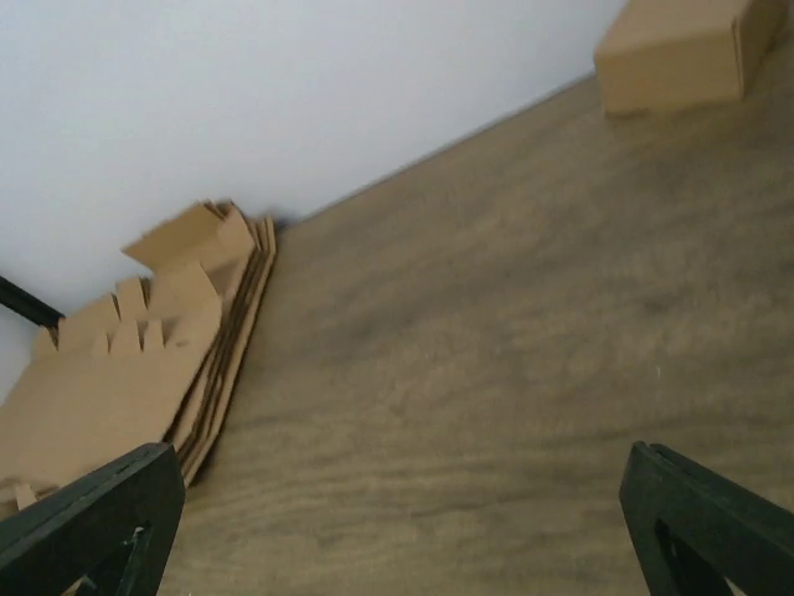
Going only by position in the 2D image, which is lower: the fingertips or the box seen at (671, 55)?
In the 2D image, the fingertips appear lower than the box seen at (671, 55).
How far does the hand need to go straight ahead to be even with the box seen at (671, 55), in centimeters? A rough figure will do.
33 cm.
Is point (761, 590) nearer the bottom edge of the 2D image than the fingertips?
Yes.
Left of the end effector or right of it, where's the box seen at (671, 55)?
Should be right.
